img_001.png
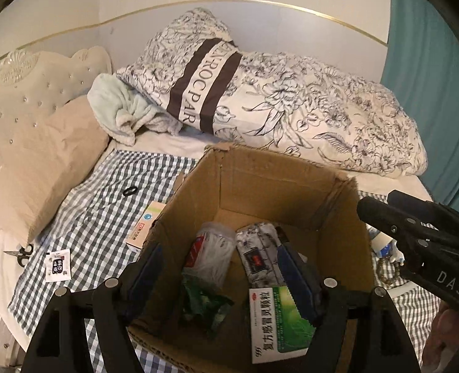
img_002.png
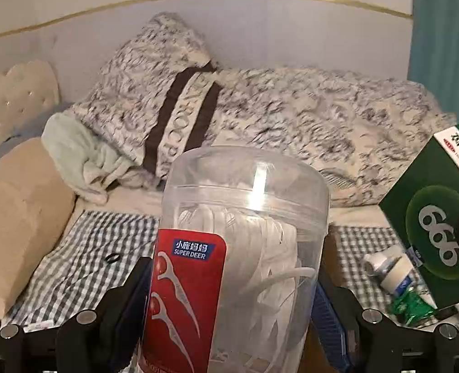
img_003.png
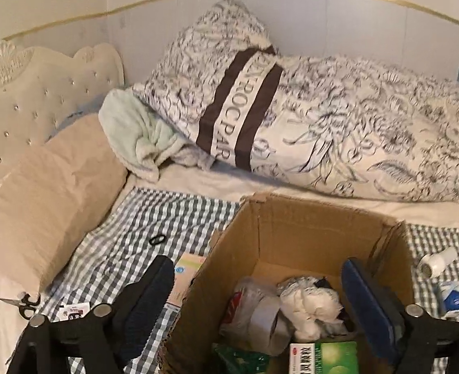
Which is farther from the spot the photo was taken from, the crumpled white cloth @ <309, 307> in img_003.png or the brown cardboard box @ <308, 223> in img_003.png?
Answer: brown cardboard box
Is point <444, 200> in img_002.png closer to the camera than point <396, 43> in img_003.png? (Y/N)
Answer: Y.
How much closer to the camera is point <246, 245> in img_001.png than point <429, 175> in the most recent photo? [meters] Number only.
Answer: 0.167
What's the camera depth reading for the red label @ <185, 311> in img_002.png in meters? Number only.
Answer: 0.072
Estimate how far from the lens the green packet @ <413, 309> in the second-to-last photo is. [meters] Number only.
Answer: 0.378
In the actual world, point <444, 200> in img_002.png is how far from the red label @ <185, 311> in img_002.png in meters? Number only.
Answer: 0.137
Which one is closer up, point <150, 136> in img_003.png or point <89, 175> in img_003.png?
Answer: point <89, 175> in img_003.png
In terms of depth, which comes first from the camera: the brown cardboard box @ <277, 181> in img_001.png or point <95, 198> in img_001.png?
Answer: brown cardboard box @ <277, 181> in img_001.png
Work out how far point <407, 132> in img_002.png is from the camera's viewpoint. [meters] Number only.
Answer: 0.711
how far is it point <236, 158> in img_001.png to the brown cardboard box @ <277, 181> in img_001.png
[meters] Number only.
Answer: 0.073
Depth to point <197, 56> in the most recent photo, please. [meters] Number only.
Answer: 0.706
